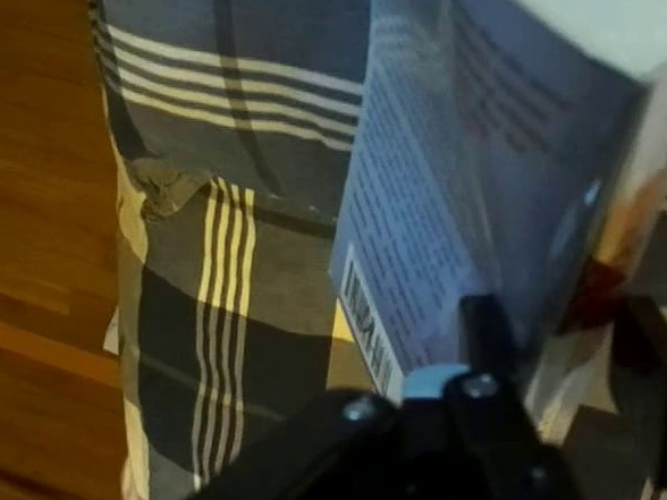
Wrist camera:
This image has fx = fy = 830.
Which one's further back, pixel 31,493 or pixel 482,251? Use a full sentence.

Comparing pixel 31,493 with pixel 482,251, the object at greater depth is pixel 31,493.

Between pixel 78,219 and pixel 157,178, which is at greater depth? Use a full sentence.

Measured from the camera, the farther of pixel 78,219 and pixel 157,178 is pixel 78,219.

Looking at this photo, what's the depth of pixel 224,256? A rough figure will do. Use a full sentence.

In this image, the depth of pixel 224,256 is roughly 0.55 meters.

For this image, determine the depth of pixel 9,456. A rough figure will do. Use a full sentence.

The distance between the lens and pixel 9,456 is 1.81 meters.

